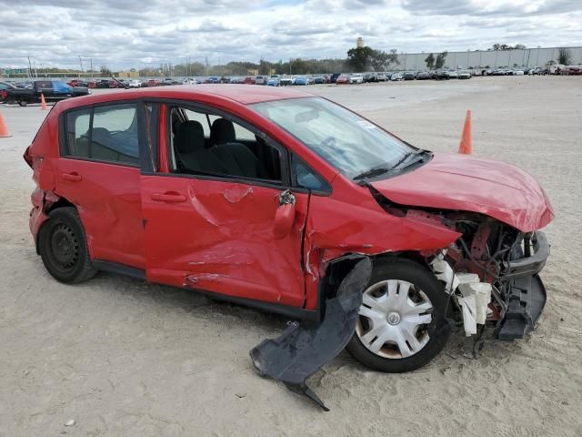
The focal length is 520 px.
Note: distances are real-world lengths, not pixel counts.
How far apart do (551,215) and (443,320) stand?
1040 mm

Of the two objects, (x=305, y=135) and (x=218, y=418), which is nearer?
(x=218, y=418)

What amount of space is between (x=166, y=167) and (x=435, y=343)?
2.23 meters

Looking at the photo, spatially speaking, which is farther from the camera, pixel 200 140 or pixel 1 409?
pixel 200 140

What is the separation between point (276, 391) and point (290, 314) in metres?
0.52

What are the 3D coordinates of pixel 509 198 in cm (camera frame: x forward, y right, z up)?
(319, 135, 13)

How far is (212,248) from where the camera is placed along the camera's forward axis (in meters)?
3.63

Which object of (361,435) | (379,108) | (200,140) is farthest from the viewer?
(379,108)

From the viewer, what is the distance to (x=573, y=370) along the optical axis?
3.20m

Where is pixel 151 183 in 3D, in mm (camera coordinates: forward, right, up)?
(3803, -1030, 258)

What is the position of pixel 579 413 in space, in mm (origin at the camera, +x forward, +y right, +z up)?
(2826, 1583, -1069)

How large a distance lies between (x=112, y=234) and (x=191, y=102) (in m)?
1.30

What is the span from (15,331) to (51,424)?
134 cm

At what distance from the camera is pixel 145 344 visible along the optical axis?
3672 mm

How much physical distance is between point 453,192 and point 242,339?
1.78 m

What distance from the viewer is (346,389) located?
10.2 ft

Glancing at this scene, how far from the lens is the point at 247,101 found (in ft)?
12.1

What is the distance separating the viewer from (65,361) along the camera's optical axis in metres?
3.48

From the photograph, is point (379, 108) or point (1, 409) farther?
point (379, 108)

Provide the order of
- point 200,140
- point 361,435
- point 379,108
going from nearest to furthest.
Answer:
point 361,435
point 200,140
point 379,108

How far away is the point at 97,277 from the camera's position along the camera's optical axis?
4.92 m

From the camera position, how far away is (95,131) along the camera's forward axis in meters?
4.38

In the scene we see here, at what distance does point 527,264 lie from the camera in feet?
10.5
